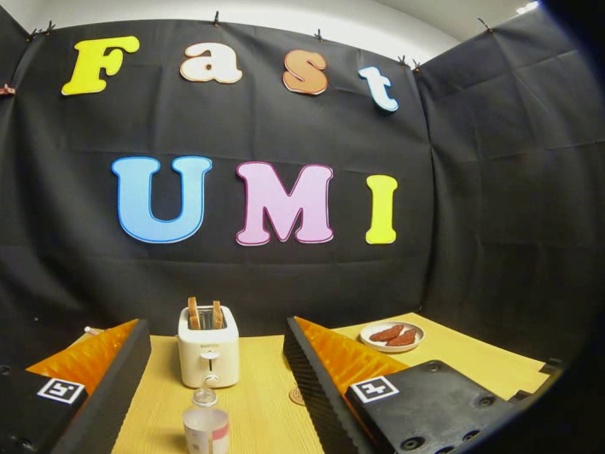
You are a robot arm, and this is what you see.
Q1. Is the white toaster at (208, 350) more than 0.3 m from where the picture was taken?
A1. Yes

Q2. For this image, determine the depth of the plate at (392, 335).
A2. ~0.780 m

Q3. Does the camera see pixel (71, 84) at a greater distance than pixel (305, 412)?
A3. Yes

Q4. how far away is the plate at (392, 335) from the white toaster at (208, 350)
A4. ~0.564 m

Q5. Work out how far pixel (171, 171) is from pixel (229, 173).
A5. ~0.192 m

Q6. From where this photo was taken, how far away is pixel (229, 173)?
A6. ~0.868 m

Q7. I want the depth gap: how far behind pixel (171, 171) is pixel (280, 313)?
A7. ~0.154 m

